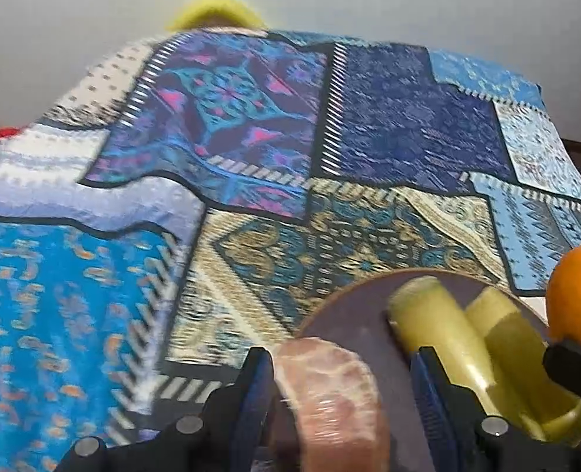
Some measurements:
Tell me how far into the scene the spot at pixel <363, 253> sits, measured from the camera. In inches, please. 9.9 inches
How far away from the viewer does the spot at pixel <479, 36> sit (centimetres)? 107.9 centimetres
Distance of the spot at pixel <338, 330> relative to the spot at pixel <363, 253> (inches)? 3.1 inches
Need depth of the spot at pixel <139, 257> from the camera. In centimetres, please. 20.2 centimetres
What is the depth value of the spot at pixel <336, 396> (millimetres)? 150 millimetres
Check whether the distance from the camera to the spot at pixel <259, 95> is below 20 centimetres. no
